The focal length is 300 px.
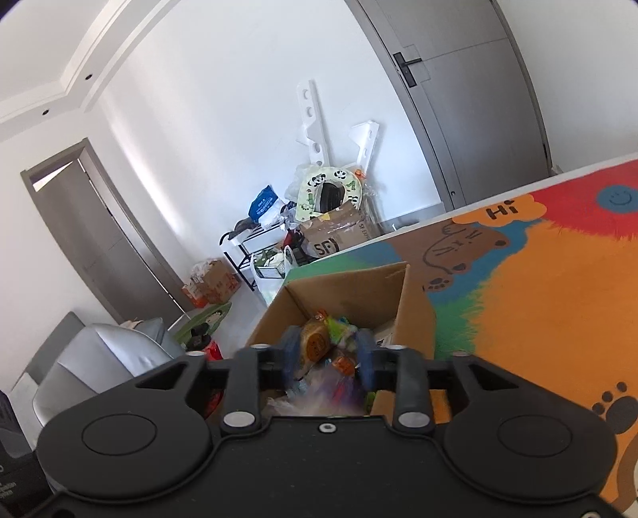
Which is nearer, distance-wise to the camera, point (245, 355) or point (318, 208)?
point (245, 355)

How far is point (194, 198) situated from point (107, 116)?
1.261m

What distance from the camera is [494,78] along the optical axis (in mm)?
1338

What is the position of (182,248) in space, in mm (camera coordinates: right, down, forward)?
(-1389, -145, 2618)

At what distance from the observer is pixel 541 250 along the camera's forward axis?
317 mm

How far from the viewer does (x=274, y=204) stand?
2.096m

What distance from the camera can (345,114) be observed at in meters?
1.686

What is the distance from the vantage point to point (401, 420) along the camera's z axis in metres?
0.057

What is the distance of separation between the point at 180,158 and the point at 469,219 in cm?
228.2

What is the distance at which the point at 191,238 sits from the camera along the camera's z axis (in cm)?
252.9

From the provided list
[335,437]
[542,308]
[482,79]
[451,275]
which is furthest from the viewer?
[482,79]

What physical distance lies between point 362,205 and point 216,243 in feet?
4.644

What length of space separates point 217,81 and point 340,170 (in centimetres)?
111.5

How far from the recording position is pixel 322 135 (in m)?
1.732

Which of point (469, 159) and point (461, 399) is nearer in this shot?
point (461, 399)

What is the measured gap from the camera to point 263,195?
204.5cm

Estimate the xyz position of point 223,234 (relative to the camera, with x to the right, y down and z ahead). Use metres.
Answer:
(-0.881, -0.240, 2.424)

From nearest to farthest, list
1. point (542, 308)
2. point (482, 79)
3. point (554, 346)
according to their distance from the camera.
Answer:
point (554, 346), point (542, 308), point (482, 79)

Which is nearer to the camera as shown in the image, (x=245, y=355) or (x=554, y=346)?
(x=245, y=355)

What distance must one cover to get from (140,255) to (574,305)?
2.988 meters

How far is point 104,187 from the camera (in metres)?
2.070

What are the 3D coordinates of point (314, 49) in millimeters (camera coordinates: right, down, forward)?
(-76, -1299, 1477)

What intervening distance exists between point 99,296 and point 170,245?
890 millimetres
